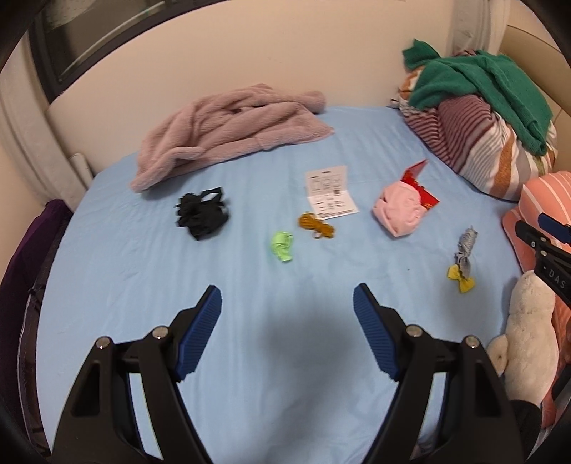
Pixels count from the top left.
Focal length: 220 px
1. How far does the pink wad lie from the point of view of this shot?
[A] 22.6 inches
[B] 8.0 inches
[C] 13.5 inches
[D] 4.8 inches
[C]
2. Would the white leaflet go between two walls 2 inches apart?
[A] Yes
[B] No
[B]
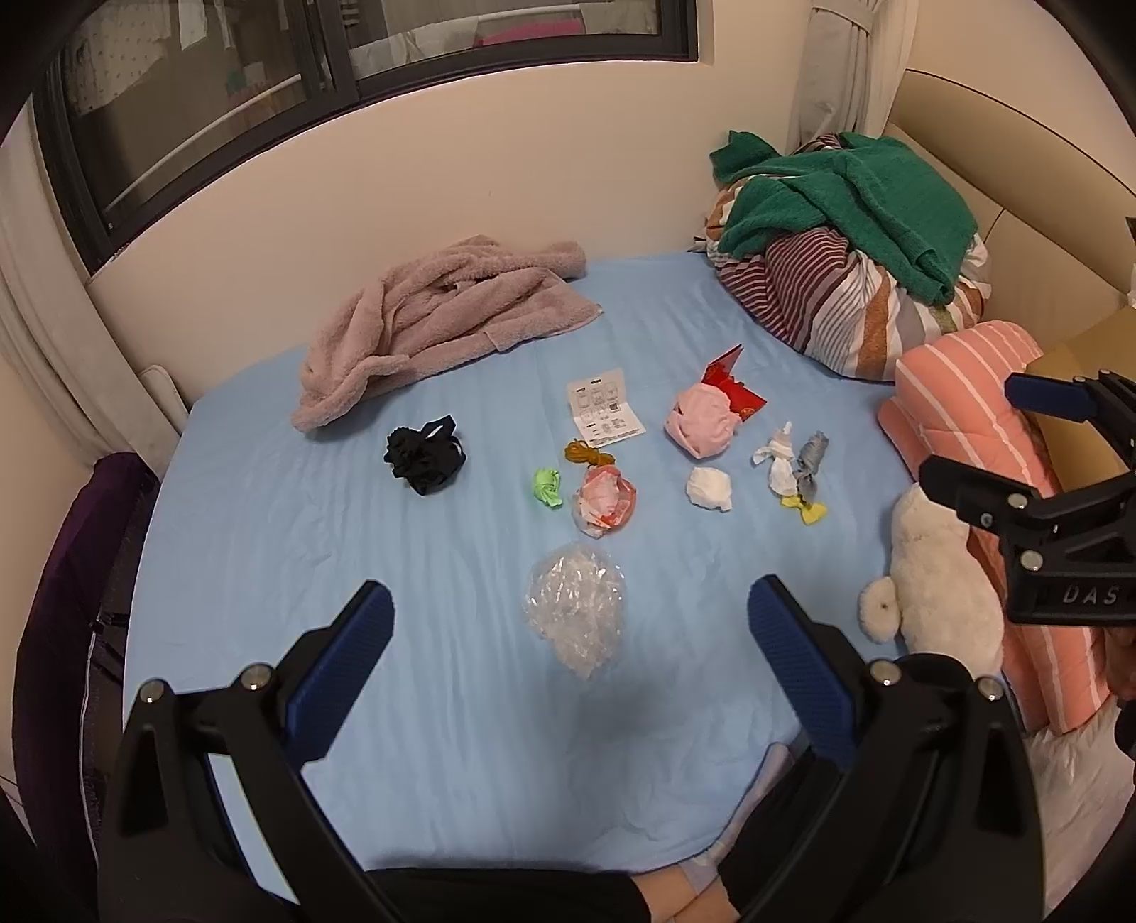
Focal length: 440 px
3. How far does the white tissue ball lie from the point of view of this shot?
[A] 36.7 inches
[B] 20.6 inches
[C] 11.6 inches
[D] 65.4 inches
[B]
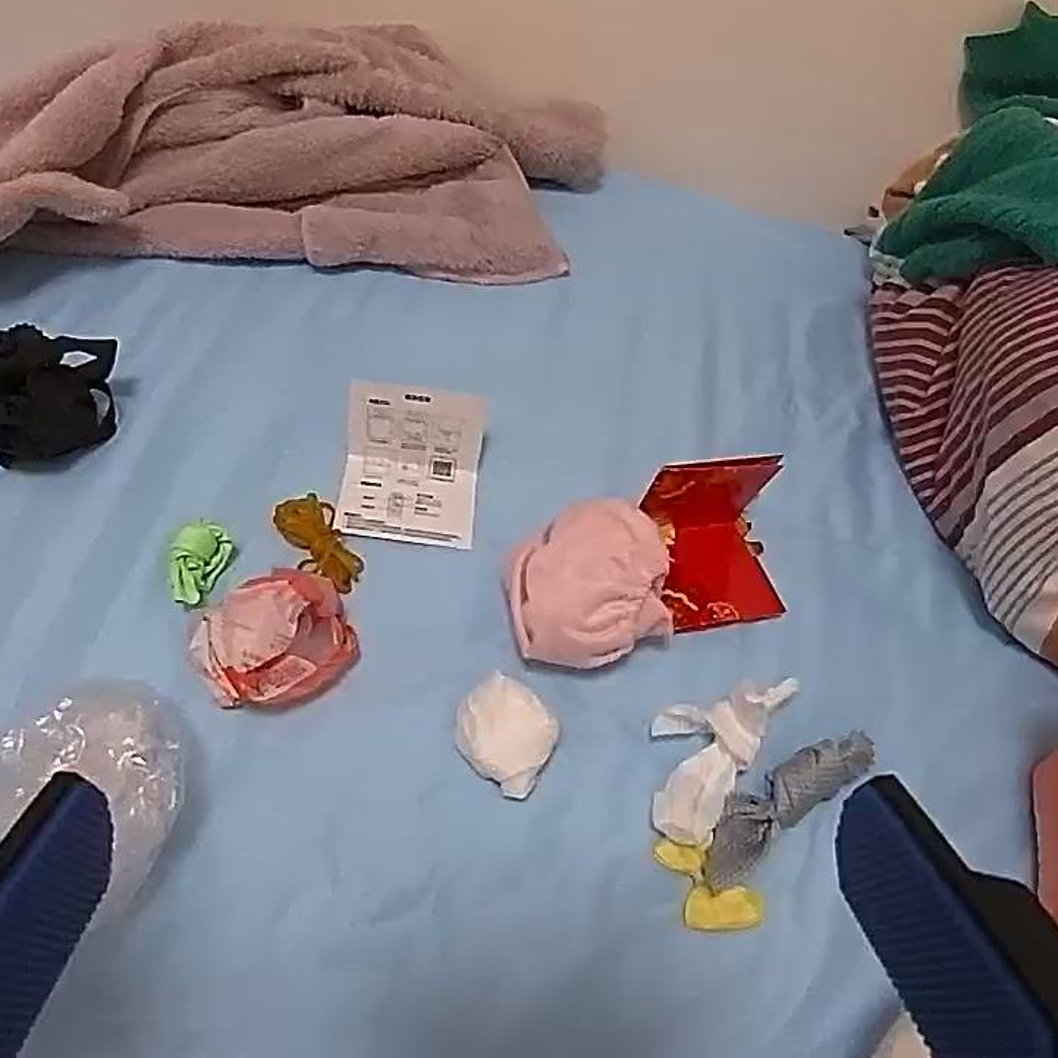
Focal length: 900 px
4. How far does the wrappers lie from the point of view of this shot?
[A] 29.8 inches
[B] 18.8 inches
[B]
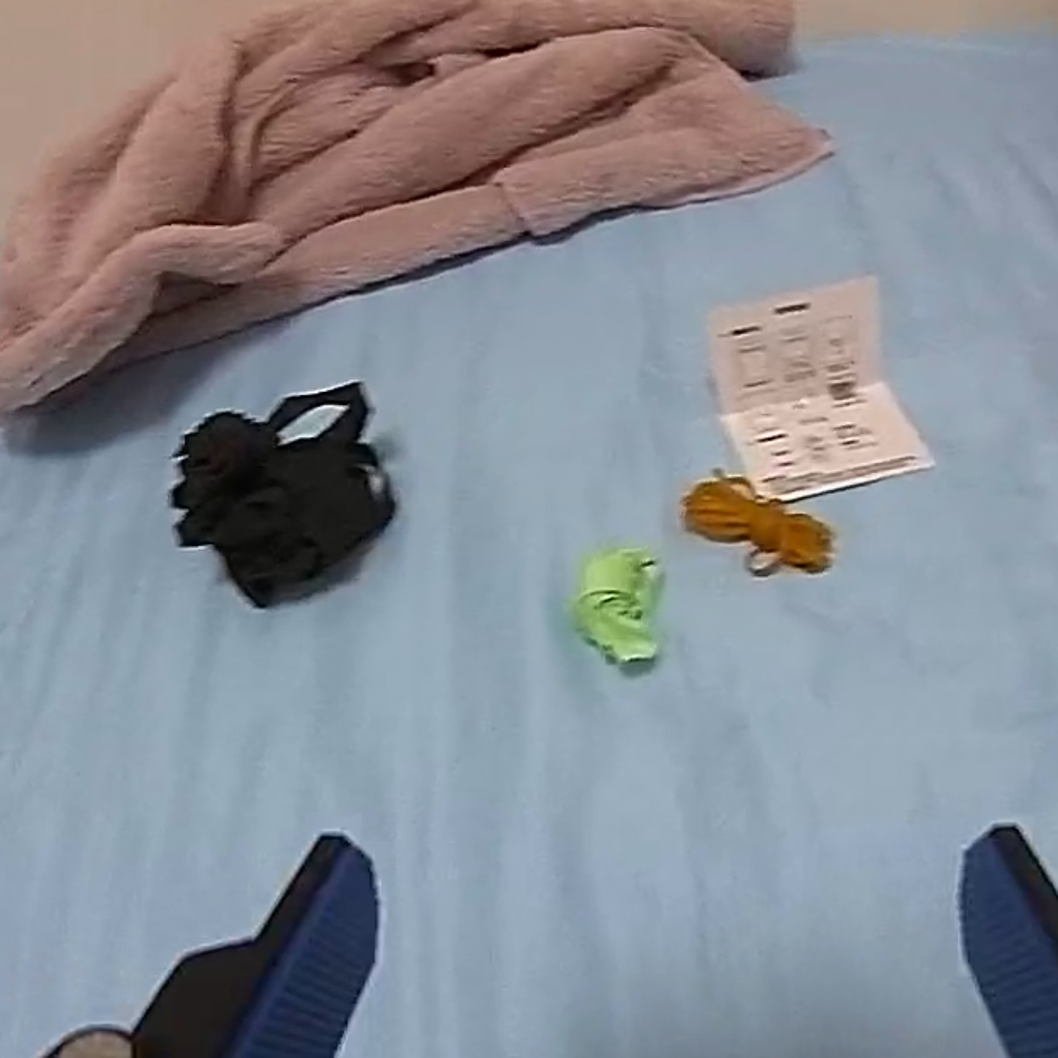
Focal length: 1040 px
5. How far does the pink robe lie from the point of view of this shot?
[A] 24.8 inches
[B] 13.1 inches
[A]
